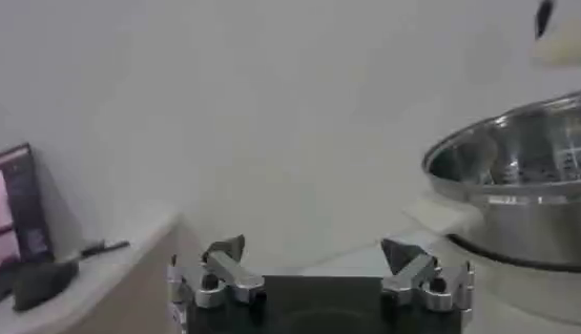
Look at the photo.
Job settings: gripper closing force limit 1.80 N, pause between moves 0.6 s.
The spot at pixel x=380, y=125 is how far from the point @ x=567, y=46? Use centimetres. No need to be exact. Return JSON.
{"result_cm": 32}
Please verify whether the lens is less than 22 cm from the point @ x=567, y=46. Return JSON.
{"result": false}
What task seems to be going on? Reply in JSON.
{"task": "apparently handling food or items around a metal pot", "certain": false}
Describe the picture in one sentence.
A two-fingered gripper is open in front of a pale wall, with a shiny metal pot on the right and some dark items on a ledge at the left.
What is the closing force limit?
The closing force limit is 1.80 N.
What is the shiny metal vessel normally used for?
Cooking or steaming food
